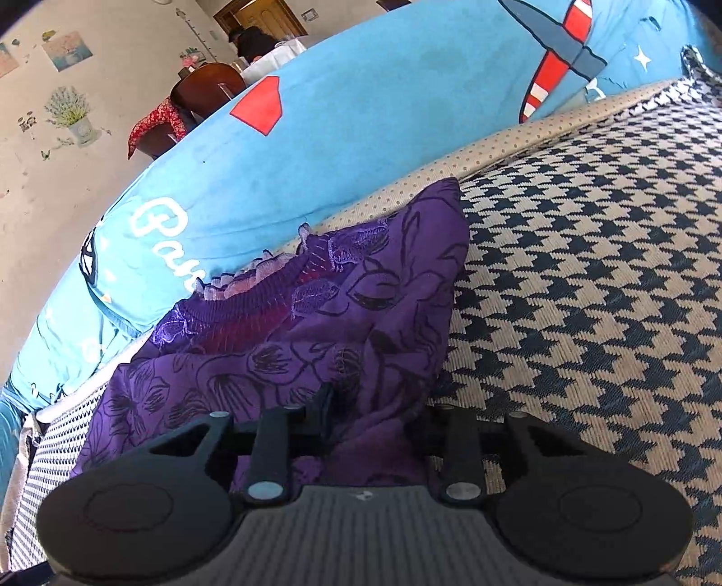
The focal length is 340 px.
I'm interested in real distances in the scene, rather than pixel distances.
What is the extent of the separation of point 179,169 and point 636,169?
1.336 feet

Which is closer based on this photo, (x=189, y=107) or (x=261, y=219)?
(x=261, y=219)

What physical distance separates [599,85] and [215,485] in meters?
0.402

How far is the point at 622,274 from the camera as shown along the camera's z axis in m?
0.132

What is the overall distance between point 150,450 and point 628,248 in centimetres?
21.8

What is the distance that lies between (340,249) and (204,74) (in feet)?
4.206

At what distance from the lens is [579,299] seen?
140 millimetres

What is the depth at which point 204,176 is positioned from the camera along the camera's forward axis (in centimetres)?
29.3

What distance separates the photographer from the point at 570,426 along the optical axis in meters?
0.112

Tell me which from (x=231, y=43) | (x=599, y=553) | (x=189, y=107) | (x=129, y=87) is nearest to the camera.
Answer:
(x=599, y=553)

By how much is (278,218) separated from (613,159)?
0.980ft

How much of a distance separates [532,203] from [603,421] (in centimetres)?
14.9

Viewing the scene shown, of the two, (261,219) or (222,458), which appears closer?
(222,458)

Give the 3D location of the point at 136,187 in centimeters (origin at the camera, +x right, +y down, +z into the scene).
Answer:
(-26.8, -14.8, 31.0)

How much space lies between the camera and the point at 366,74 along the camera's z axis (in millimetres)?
243

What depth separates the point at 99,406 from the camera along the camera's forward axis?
0.263m

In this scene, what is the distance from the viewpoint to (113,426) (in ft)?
0.783

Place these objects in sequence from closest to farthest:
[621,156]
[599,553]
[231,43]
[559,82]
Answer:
[599,553] → [621,156] → [559,82] → [231,43]

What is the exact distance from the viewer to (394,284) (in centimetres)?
17.0

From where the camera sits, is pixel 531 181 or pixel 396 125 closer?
pixel 531 181

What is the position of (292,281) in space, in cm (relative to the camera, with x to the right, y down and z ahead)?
(-5.5, -2.4, 25.5)

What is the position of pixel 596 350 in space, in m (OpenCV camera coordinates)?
(0.103, 0.016, 0.122)

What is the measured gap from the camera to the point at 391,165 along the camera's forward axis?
28.1 centimetres
